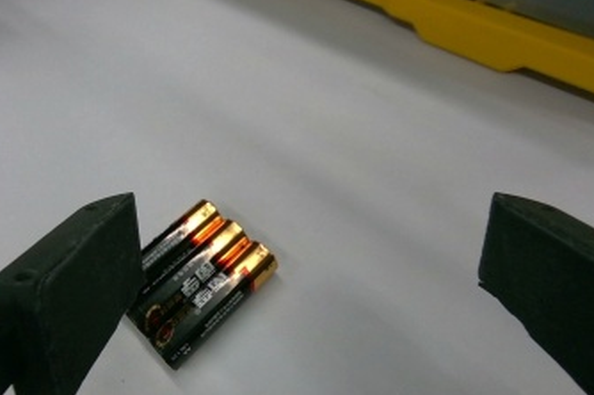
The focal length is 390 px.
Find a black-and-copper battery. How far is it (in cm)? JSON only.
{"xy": [185, 331], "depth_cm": 12.6}
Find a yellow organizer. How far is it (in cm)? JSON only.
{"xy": [514, 43], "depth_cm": 19.2}
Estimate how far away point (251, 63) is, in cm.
22.3
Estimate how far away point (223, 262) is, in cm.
13.8
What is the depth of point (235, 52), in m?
0.230
